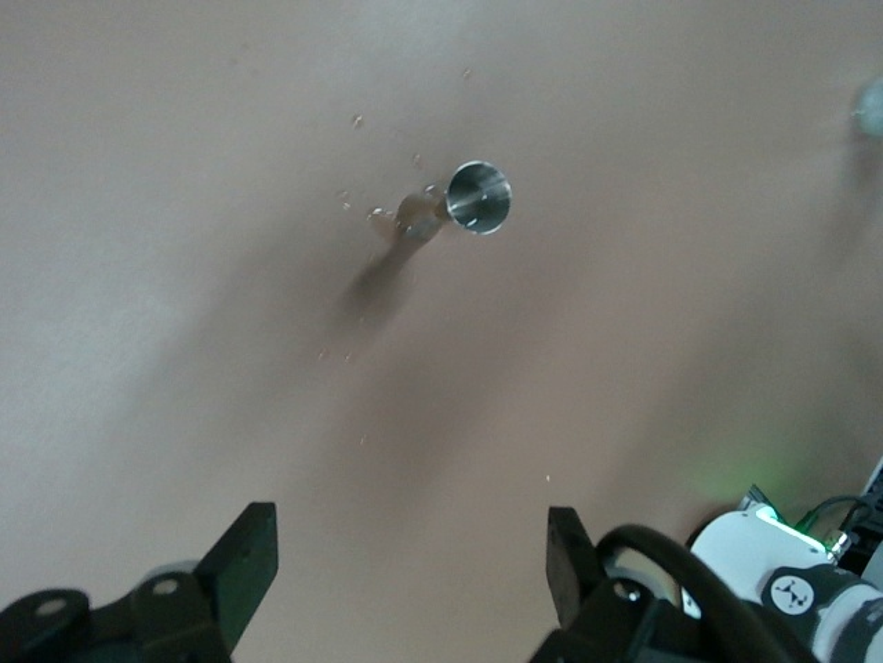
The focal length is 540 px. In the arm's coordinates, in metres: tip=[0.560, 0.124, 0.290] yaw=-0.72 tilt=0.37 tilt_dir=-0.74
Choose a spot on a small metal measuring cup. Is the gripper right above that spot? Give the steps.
Small metal measuring cup: at (476, 199)
Where the gripper would land: (301, 382)
Error right in the image ≈ 0.111 m
Error up in the image ≈ 0.136 m
Image right, in the arm's axes = (cos(yaw), sin(yaw)) = (cos(-0.72), sin(-0.72)) = (0.752, -0.659)
Image up, in the arm's axes = (-sin(yaw), cos(yaw)) = (0.659, 0.752)
Move = error right × image right + error up × image up = 0.111 × (0.752, -0.659) + 0.136 × (0.659, 0.752) = (0.173, 0.029) m
Goal = tip + move = (0.560, 0.124) + (0.173, 0.029) = (0.733, 0.153) m
Length of the move = √(0.173² + 0.029²) = 0.175 m
Lined up (within 0.02 m)? 0.175 ≥ 0.02, so no
